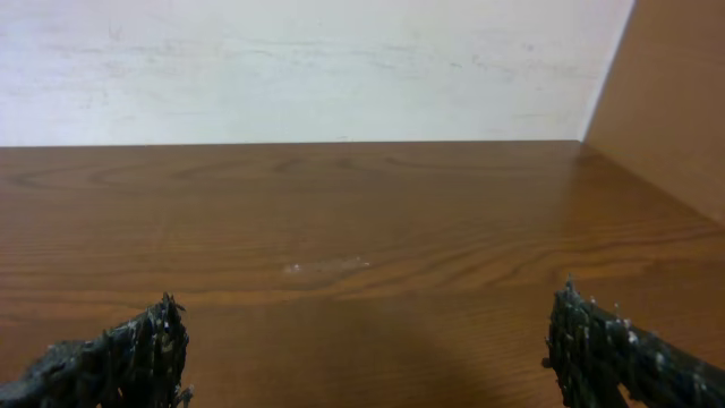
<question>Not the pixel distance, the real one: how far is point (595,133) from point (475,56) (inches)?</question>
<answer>11</answer>
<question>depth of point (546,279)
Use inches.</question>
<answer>14</answer>
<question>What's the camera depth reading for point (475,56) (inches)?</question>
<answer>23</answer>
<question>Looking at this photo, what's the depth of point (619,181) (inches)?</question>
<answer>21</answer>
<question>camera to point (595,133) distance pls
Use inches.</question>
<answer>26</answer>
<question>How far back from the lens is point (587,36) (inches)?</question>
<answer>23</answer>
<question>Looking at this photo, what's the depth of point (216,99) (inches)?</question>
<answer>22</answer>
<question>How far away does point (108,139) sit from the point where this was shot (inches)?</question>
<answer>22</answer>
